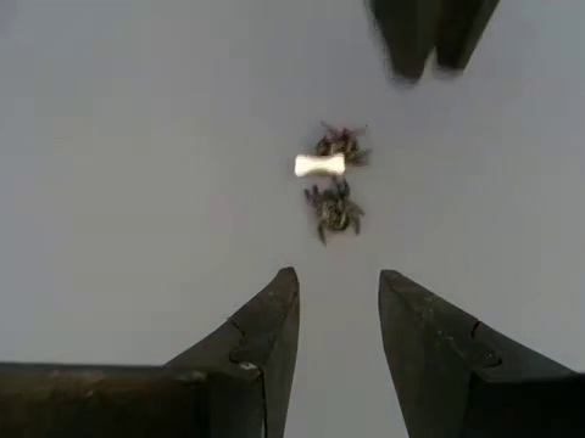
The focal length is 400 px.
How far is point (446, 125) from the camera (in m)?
0.210
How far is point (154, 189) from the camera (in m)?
0.196
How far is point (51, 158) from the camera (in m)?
0.197
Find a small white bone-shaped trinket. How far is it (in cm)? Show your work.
Pixel: (310, 163)
Endpoints: (295, 165), (343, 164)
Size in pixels = √((343 - 295)² + (165 - 164)²) = 48 px
Physical size ≈ 2.5 cm
Depth = focal length · physical size / size in pixels = 400 · 2.5 / 48 = 20.8 cm
